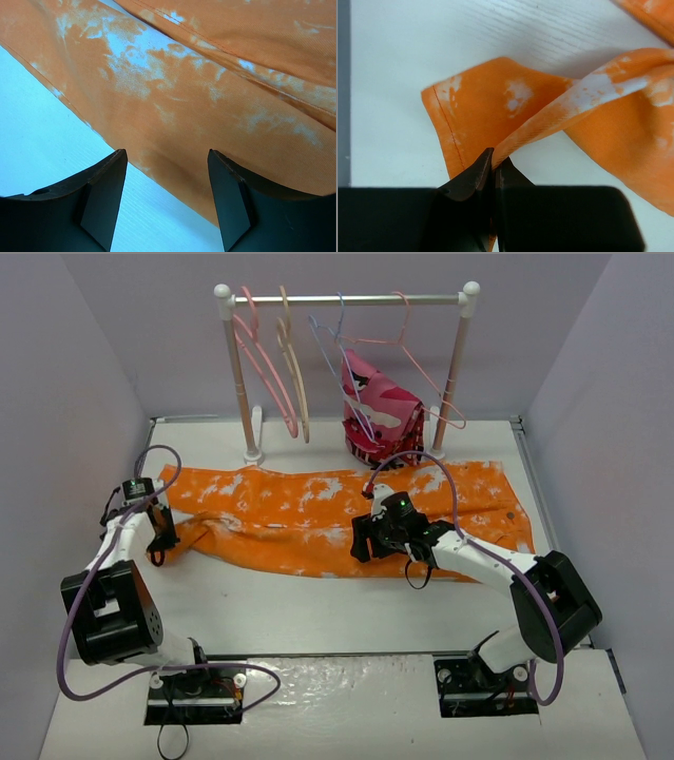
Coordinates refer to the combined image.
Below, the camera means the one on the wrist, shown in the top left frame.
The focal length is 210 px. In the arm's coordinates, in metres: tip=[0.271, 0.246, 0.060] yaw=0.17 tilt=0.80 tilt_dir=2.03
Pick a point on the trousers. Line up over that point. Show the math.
Trousers: at (183, 78)
Spot straight below the gripper: (176, 146)
Gap right in the picture: about 0.008 m
Gap up in the picture: about 0.054 m
Picture right, in the arm's axes = (cos(yaw), sin(yaw)) = (cos(0.17), sin(0.17)) = (0.986, 0.169)
Picture up, in the arm's axes = (-sin(yaw), cos(yaw)) = (-0.169, 0.986)
Move = gap right * picture right + gap up * picture up = 0.008 * (0.986, 0.169) + 0.054 * (-0.169, 0.986) = (-0.001, 0.055) m
Target = tip + move = (0.271, 0.246) + (-0.001, 0.055) = (0.270, 0.301) m
Length of the move = sqrt((-0.001)^2 + 0.055^2) = 0.055 m
Lined up before moving (within 0.02 m)? 0.055 >= 0.02, so no
